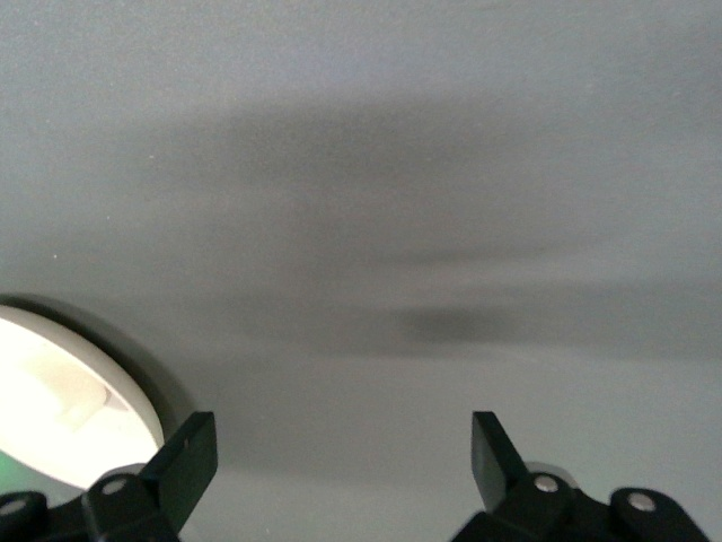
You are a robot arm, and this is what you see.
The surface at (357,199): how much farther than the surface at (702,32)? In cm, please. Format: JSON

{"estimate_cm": 5.8}

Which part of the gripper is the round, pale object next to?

It is next to the left gripper finger.

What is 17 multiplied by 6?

17 multiplied by 6 is 102.

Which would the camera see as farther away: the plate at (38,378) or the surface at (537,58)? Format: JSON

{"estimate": "plate at (38,378)"}

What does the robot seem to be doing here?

It seems to be holding its open gripper above a grey surface, but the exact task isn't clear.

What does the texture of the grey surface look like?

It looks mostly smooth with fine grain and a few tiny pale specks.

